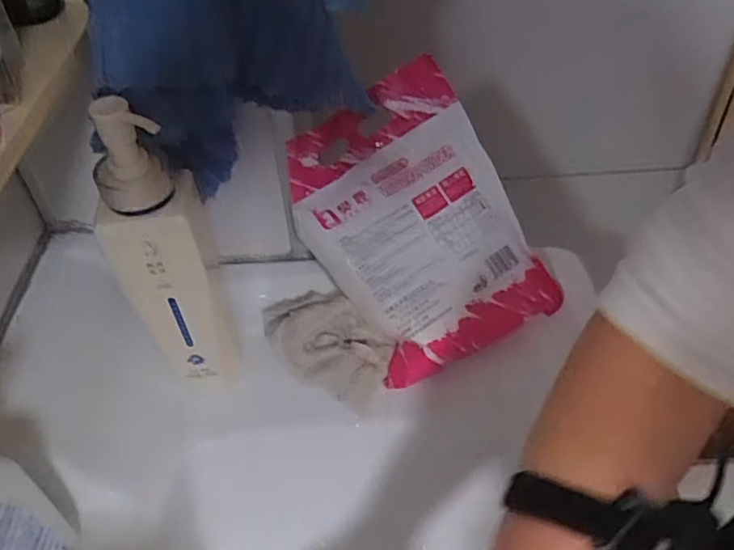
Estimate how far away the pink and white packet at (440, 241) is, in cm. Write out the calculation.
Opposite edges: (345, 110), (477, 352)
Actual size ≈ 22.7 cm
Size in pixels = √((477 − 345)² + (352 − 110)²) = 276 px
Focal length ≈ 640 px
Distance = focal length × actual size / size in pixels = 640 × 22.7 / 276 = 52.6 cm
